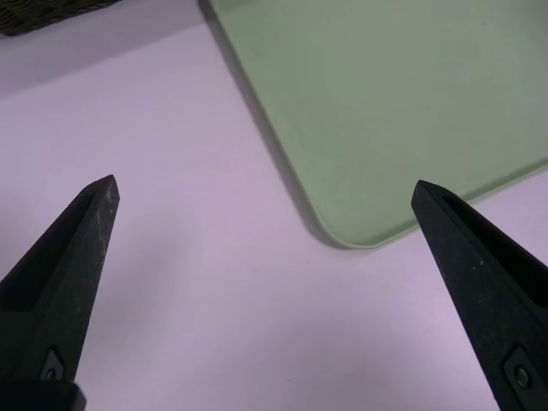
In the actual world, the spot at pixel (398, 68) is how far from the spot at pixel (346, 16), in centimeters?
I get 6.3 cm.
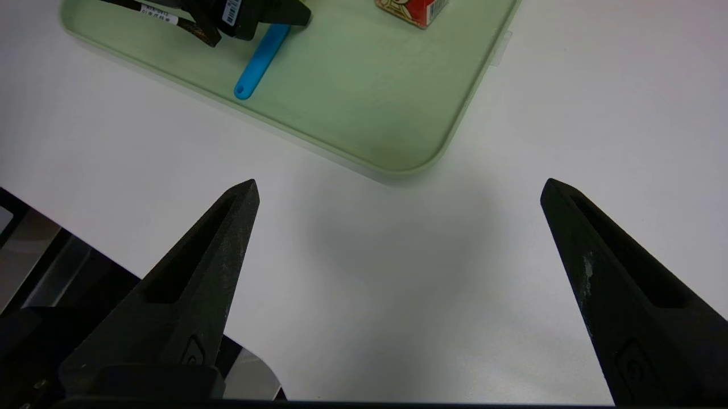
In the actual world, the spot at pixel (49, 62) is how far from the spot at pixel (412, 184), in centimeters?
I get 35.5 cm.
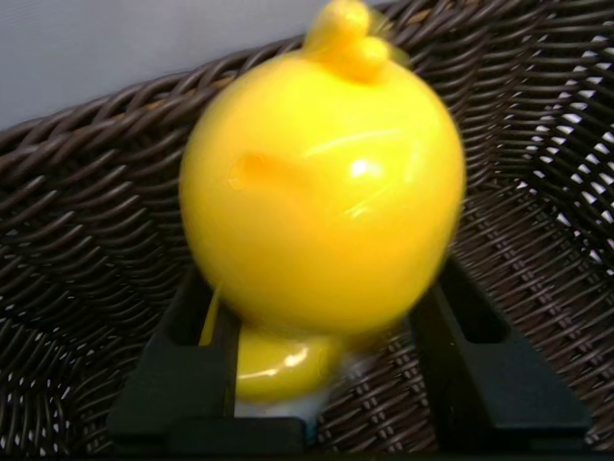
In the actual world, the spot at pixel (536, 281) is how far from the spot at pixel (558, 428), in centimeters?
I get 12.8 cm.
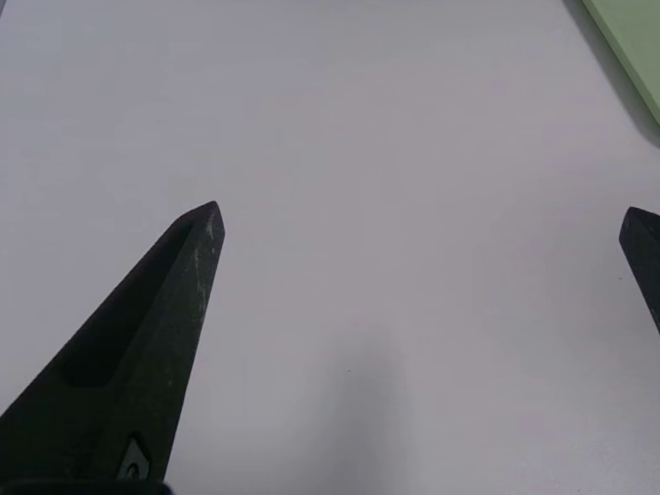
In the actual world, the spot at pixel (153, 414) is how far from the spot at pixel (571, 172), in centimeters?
I get 26.3 cm.
